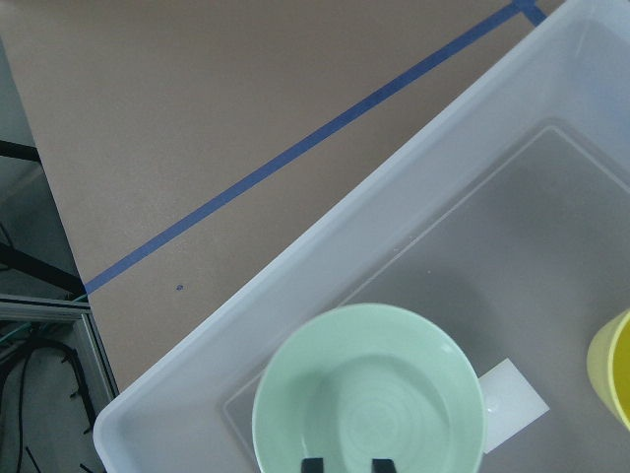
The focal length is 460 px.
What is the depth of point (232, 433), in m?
0.309
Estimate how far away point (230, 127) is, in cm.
35.7
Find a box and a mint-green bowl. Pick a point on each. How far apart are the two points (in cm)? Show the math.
Box: pixel (325, 256), depth ≈ 25.2 cm
Mint-green bowl: pixel (369, 395), depth ≈ 26.7 cm
Offset in the image plane ≈ 8.6 cm
Depth offset = 26.7 - 25.2 = 1.5 cm
Distance = √(offset in the image plane² + depth offset²) = √(8.6² + 1.5²) = 8.7 cm
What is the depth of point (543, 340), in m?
0.265
